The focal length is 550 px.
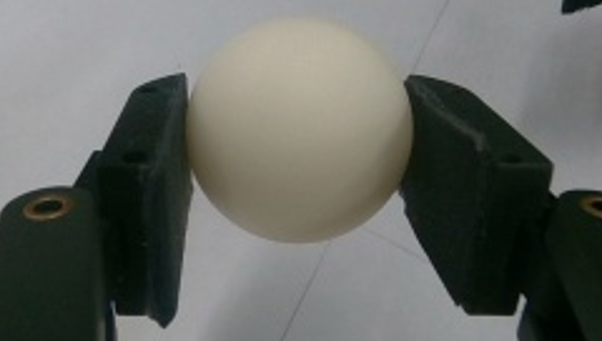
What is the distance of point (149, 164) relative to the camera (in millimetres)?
78

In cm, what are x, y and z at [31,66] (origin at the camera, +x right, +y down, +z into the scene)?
(-10.1, -3.9, 19.6)

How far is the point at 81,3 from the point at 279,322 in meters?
0.154

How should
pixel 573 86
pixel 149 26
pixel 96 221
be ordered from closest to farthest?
pixel 96 221
pixel 149 26
pixel 573 86

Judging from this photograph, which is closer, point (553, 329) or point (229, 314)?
point (553, 329)

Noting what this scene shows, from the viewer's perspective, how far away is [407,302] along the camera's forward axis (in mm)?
179

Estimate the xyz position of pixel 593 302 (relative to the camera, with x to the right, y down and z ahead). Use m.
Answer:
(0.032, 0.015, 0.063)

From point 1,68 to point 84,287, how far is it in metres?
0.167

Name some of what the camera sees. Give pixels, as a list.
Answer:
- small cream-white round ball (299, 131)

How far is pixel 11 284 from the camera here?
59 millimetres

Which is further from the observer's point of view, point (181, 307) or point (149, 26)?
point (149, 26)

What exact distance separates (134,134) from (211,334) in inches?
3.58

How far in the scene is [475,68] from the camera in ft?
0.824

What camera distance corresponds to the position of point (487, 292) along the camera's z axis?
8.6 centimetres

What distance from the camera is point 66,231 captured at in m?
0.068

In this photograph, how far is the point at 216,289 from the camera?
6.54 inches

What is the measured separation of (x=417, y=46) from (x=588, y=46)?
9.3cm

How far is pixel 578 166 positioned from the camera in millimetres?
230
